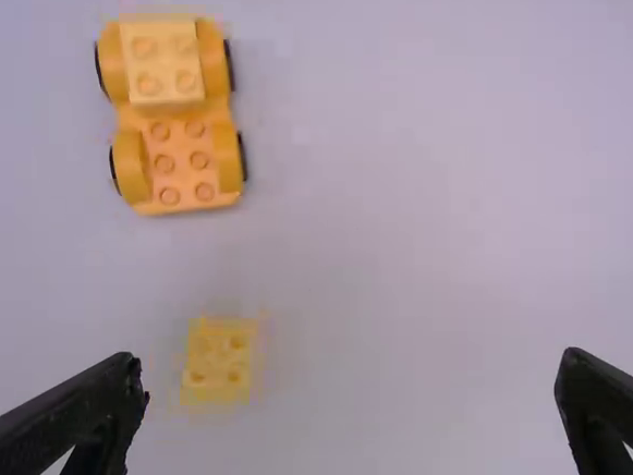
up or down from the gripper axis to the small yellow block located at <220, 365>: Down.
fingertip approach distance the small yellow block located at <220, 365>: 8.5 cm.
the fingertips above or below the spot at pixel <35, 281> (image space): Below.
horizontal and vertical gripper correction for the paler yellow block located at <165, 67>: 8.2 cm left; 5.1 cm up.
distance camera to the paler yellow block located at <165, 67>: 18.8 cm.
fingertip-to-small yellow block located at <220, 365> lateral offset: 6.3 cm left.
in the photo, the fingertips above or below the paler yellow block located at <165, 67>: Below.
